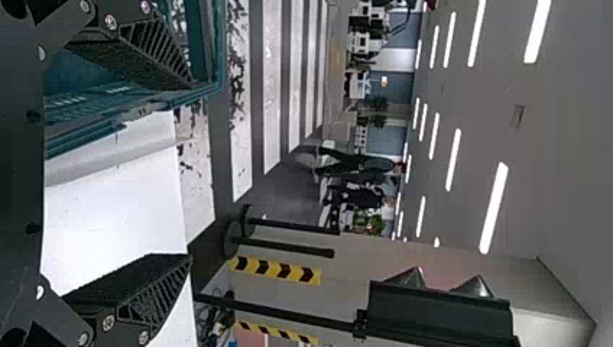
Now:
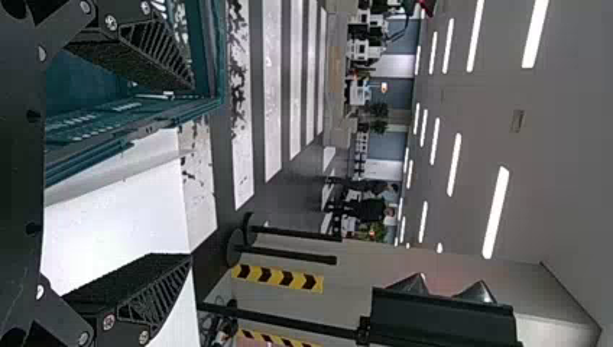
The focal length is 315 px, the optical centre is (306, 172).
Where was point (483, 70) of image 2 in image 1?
[484, 65]
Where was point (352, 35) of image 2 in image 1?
[352, 27]
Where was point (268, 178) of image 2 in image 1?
[266, 171]
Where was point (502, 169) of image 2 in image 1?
[501, 166]
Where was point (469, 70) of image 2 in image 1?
[470, 64]
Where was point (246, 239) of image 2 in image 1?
[244, 231]
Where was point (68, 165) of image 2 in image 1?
[53, 145]
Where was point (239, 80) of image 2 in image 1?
[238, 70]
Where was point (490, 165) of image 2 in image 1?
[490, 161]
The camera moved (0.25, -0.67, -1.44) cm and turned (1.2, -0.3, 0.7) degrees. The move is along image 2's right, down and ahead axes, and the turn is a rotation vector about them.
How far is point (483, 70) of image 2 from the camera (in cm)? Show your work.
Same point in image 1: (484, 65)
Lens distortion: small
Corrected for the turn = (484, 65) rotated by (-1.2, 0.3, -0.7) degrees = (484, 70)
Disparity in x = 484 − 483 = 1 px, too small to triangulate
Estimated depth ≈ 491.6 cm
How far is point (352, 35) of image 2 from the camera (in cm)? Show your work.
Same point in image 1: (352, 27)
Lens distortion: small
Corrected for the turn = (352, 27) rotated by (-1.2, 0.3, -0.7) degrees = (352, 34)
Disparity in y = 34 − 35 = -1 px, too small to triangulate
Estimated depth ≈ 833.3 cm
